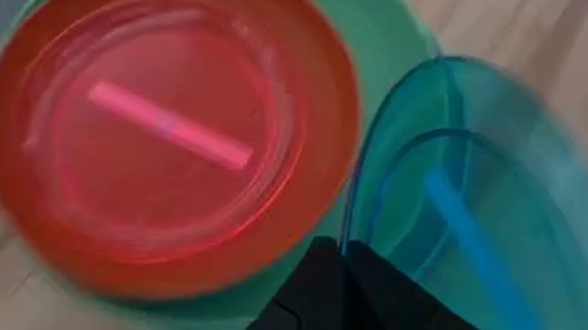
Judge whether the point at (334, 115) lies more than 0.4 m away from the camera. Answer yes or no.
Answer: No
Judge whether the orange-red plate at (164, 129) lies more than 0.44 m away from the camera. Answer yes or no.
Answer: No
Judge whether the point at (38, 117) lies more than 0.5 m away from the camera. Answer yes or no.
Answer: No
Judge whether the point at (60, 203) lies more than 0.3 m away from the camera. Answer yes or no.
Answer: No
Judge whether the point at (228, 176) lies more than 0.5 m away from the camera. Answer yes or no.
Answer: No
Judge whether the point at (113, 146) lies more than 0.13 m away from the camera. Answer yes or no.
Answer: Yes
